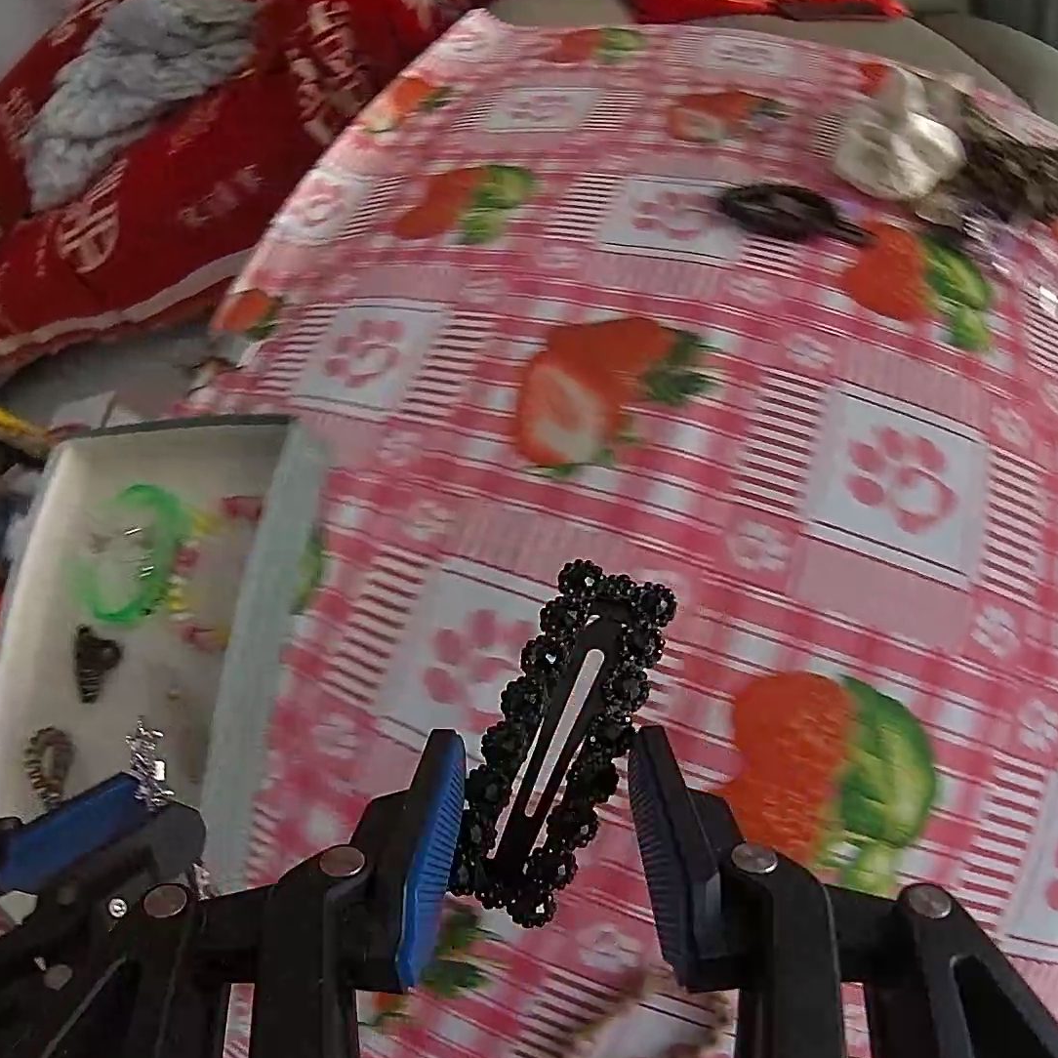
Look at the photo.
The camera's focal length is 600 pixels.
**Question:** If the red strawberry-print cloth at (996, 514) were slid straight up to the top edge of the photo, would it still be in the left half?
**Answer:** No

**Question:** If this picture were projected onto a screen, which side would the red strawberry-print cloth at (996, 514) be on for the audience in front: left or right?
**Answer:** Right

